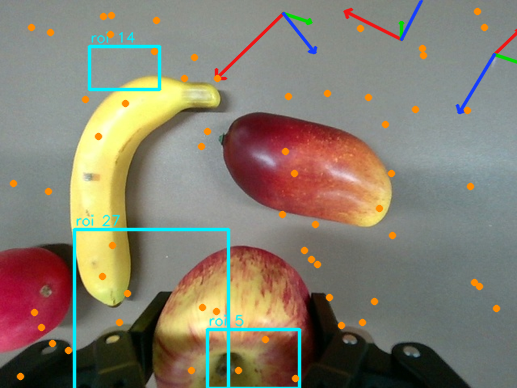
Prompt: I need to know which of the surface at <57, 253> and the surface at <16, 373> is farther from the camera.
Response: the surface at <57, 253>

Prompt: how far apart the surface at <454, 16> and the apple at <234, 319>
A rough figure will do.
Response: 26 cm

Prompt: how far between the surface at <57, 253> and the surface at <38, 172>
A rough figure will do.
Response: 7 cm

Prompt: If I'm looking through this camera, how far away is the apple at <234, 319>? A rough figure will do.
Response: 11 cm

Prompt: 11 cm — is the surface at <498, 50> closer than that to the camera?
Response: no

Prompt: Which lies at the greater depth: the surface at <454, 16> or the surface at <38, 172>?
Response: the surface at <38, 172>

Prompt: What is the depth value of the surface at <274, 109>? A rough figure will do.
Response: 25 cm

